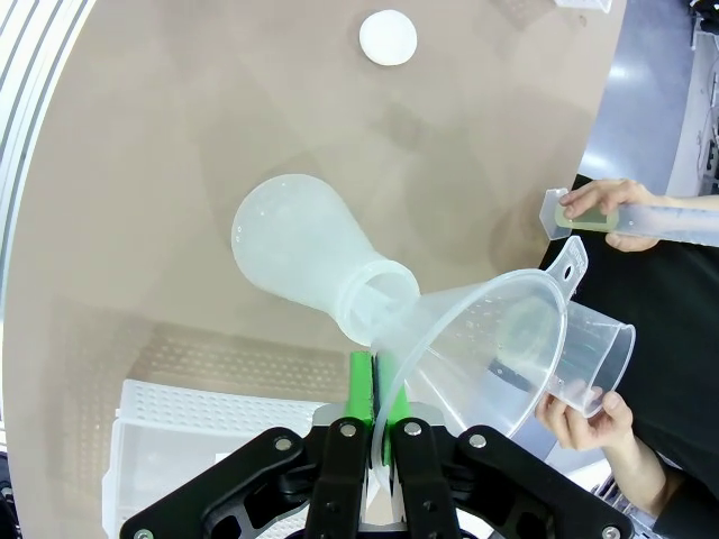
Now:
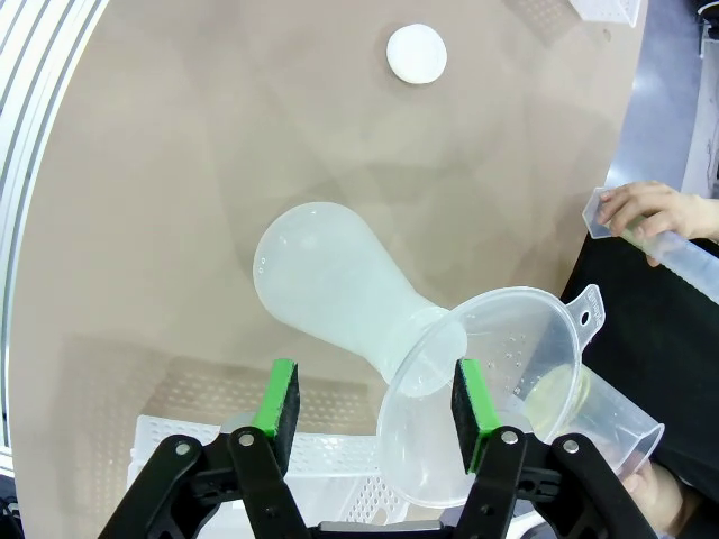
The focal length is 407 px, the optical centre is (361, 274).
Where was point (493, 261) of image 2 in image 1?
[465, 235]
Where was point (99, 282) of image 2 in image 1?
[88, 250]
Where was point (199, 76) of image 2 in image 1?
[182, 59]
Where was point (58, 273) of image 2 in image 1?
[51, 242]
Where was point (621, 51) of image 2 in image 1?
[598, 36]
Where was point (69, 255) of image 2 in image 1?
[60, 225]
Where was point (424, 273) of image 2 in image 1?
[395, 245]
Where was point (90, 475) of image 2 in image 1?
[77, 440]
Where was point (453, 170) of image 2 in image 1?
[423, 147]
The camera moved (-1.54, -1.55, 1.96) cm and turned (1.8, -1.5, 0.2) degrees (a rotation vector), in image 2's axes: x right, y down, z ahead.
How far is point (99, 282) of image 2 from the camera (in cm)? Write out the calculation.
Match in image 1: (88, 250)
Lens distortion: too large to triangulate
Depth ≈ 25.7 cm
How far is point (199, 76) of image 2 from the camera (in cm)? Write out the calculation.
Match in image 1: (182, 59)
Lens distortion: too large to triangulate
Depth ≈ 24.8 cm
